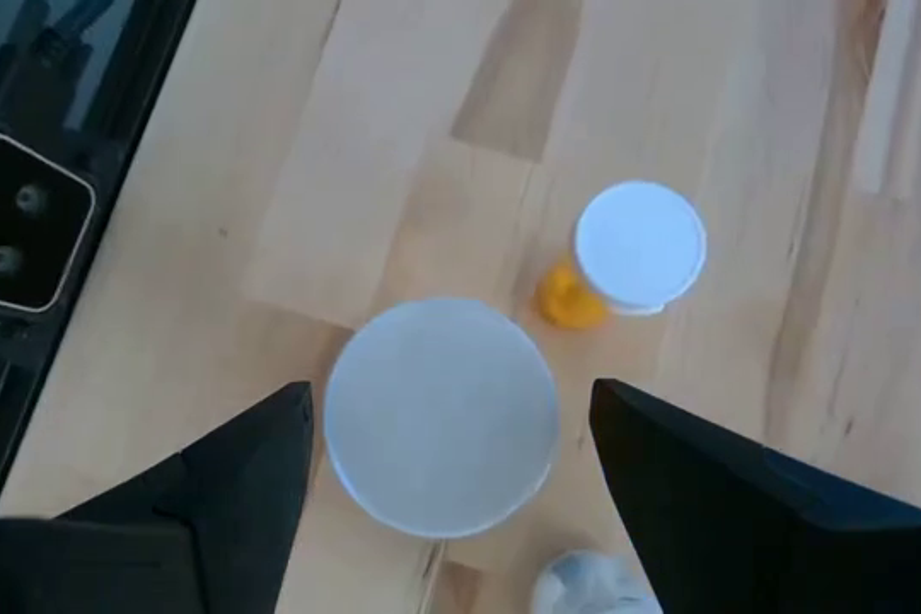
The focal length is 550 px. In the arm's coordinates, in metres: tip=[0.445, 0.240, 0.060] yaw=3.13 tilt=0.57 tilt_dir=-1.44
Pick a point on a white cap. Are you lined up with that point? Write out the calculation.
White cap: at (439, 415)
Where the gripper would land: (459, 402)
Gap right in the image: about -0.004 m
Gap up in the image: about -0.003 m
Image right, in the arm's axes = (cos(yaw), sin(yaw)) = (cos(3.13), sin(3.13)) = (-1.000, 0.012)
Image up, in the arm's axes = (-sin(yaw), cos(yaw)) = (-0.012, -1.000)
Move = gap right * image right + gap up * image up = -0.004 * (-1.000, 0.012) + (-0.003) * (-0.012, -1.000) = (0.004, 0.003) m
Goal = tip + move = (0.445, 0.240) + (0.004, 0.003) = (0.449, 0.243) m
Length of the move = sqrt(0.004^2 + 0.003^2) = 0.005 m
Lined up (within 0.02 m)? 0.005 < 0.02, so yes
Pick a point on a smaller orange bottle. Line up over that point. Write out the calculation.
Smaller orange bottle: at (637, 256)
Where the gripper would land: (459, 402)
Gap right in the image: about 0.036 m
Gap up in the image: about 0.028 m
Image right, in the arm's axes = (cos(yaw), sin(yaw)) = (cos(3.13), sin(3.13)) = (-1.000, 0.012)
Image up, in the arm's axes = (-sin(yaw), cos(yaw)) = (-0.012, -1.000)
Move = gap right * image right + gap up * image up = 0.036 * (-1.000, 0.012) + 0.028 * (-0.012, -1.000) = (-0.036, -0.028) m
Goal = tip + move = (0.445, 0.240) + (-0.036, -0.028) = (0.409, 0.212) m
Length of the move = sqrt((-0.036)^2 + (-0.028)^2) = 0.046 m
Already lined up (within 0.02 m)? 0.046 >= 0.02, so no
